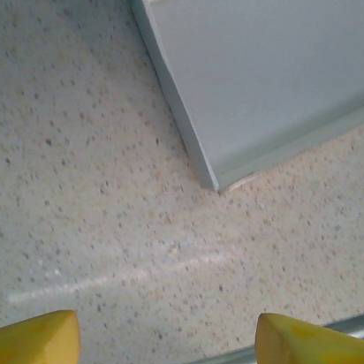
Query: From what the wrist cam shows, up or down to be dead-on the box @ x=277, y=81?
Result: Up.
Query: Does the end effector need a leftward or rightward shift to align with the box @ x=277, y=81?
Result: Right.
